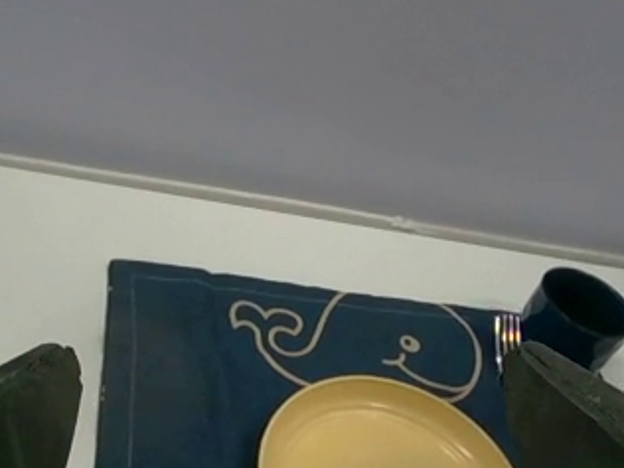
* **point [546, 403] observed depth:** 4.9 in
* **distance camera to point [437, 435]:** 23.6 in
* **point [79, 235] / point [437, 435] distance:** 13.6 in
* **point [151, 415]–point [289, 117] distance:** 13.4 in
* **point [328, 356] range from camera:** 25.2 in
